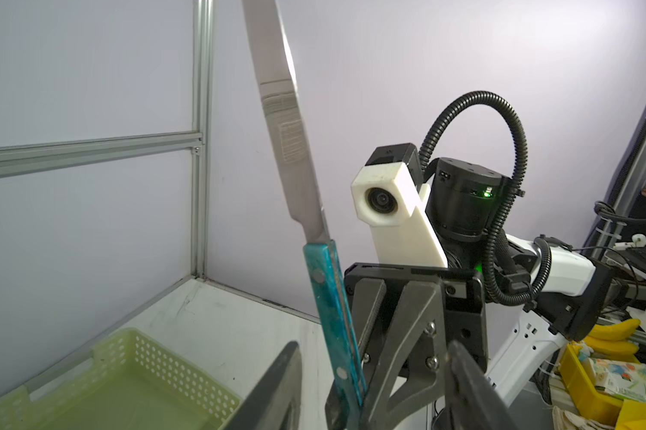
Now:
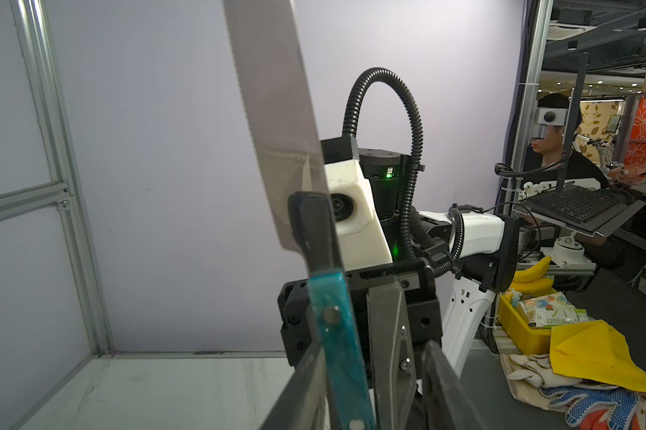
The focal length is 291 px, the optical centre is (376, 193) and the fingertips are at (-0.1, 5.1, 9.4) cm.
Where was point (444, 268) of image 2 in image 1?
[522, 299]
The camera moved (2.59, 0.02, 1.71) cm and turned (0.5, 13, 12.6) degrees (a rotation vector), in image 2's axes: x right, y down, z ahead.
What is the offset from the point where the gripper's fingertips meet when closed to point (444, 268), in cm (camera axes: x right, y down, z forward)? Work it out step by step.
Match in image 1: (522, 299)
Lens distortion: small
Corrected for the turn = (522, 299) rotated by (-0.5, -13, -12.6) degrees = (465, 268)
Shift in x = 465 - 444 = 21 px
Pixels from centre = 465 - 376 = 89 px
Depth = (focal length * move right - pixels from centre * move ahead) / shift = (291 * 2.59 - 89 * 1.71) / 21 = (753.69 - 152.19) / 21 = 601.5 / 21 = 28.6 cm
Right of the camera ≈ 6.7 cm
Down from the camera ≈ 6.9 cm
Offset = (right, down, depth) - fingertips = (6.7, 6.9, 28.6) - (-0.1, 5.1, 9.4) = (6.8, 1.8, 19.2) cm
Between the fingers? no
